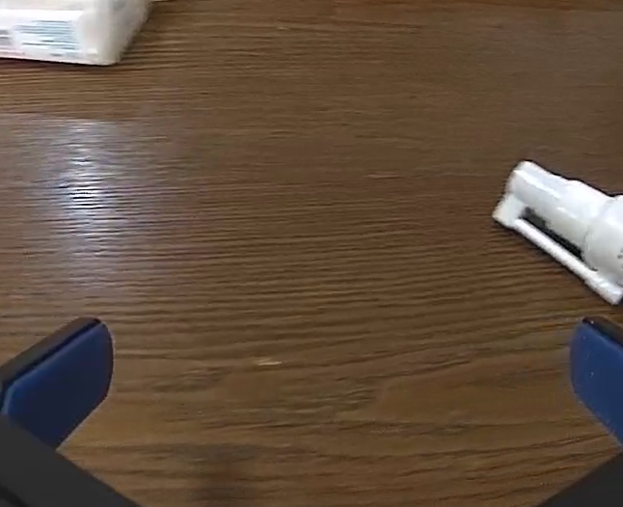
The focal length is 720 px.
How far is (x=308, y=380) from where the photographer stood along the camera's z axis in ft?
0.709

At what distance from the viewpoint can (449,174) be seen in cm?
27.8

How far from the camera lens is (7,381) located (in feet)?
0.342

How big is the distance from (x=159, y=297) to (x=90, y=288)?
0.082ft

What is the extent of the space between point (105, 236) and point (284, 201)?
6.7 centimetres

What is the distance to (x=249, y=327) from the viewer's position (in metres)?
0.228

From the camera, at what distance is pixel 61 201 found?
26.4 centimetres

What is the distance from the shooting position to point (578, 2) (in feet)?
1.243

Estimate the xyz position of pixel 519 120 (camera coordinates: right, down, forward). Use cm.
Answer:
(9.1, -5.7, 30.3)

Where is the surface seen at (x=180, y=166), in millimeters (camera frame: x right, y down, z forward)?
(-51, -33, 279)

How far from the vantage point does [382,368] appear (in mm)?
219

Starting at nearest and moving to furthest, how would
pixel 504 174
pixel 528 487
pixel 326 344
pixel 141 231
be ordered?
1. pixel 528 487
2. pixel 326 344
3. pixel 141 231
4. pixel 504 174

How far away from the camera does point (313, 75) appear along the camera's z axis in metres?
0.321

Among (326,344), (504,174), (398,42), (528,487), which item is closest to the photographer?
(528,487)

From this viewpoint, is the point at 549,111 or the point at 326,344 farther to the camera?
the point at 549,111

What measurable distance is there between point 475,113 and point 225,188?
11.5 centimetres

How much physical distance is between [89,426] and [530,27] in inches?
11.54

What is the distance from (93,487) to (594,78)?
32.0 cm

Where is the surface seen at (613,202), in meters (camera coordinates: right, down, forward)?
(0.102, -0.015, 0.229)

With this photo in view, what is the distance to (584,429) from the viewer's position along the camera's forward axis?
20.3 centimetres

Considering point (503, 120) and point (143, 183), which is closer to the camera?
point (143, 183)

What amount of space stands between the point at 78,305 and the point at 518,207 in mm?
156
